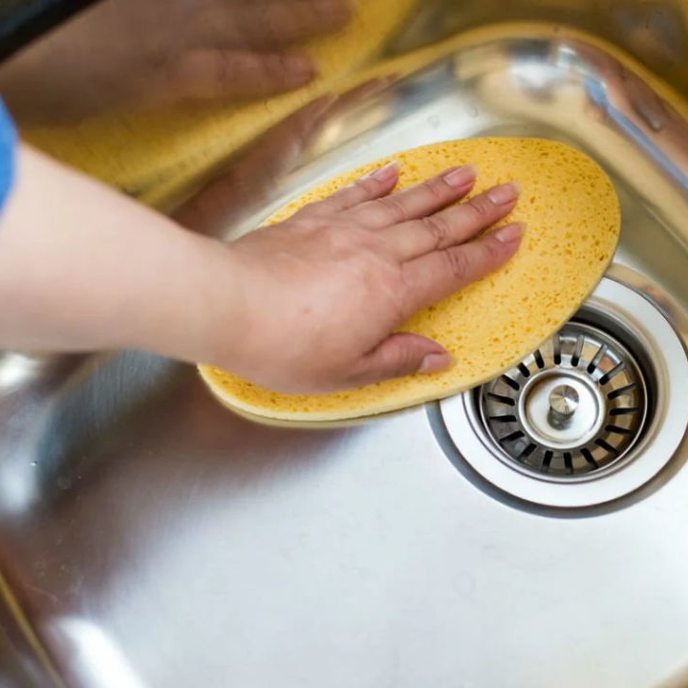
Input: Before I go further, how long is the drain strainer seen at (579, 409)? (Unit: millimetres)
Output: 115 mm.
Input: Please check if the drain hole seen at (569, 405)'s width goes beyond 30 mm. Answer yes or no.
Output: Yes.
